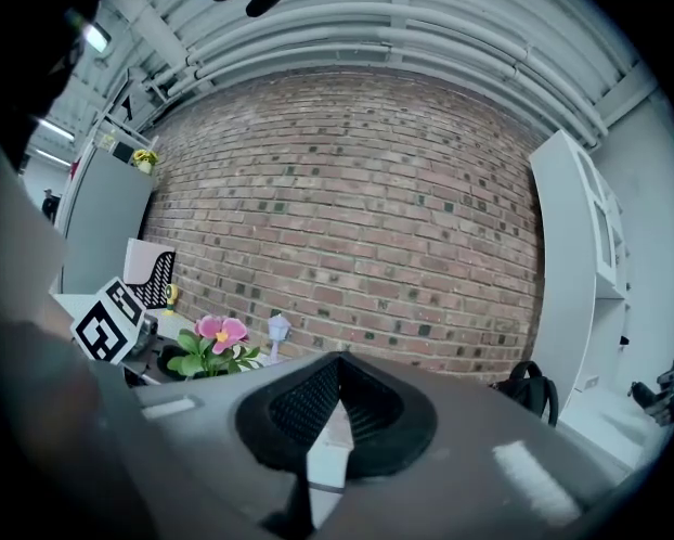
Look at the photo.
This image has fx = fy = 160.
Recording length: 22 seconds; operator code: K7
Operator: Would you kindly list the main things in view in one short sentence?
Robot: In view are a brick wall, ceiling pipes, pink and yellow flowers, a cube with black and white markers, a white cabinet, a black bag and part of a gripper.
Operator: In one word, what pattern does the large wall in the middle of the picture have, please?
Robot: Brick
Operator: Can you tell how far the surface at (x=325, y=125) is from the camera?
Robot: Seen from the camera, the surface at (x=325, y=125) lies at a depth of 24.8 in.
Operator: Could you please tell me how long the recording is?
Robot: The recording is 22 seconds long.
Operator: Which one is closer to the lens, the flowers located at (x=215, y=339) or the surface at (x=464, y=198), in this image?
Robot: The flowers located at (x=215, y=339) and the surface at (x=464, y=198) differ in depth, and the closer of them is the flowers located at (x=215, y=339).
Operator: Find the depth of the surface at (x=380, y=225).
Robot: The range from the camera to the surface at (x=380, y=225) is 22.3 in.
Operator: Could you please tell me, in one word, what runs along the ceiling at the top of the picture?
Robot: Pipes
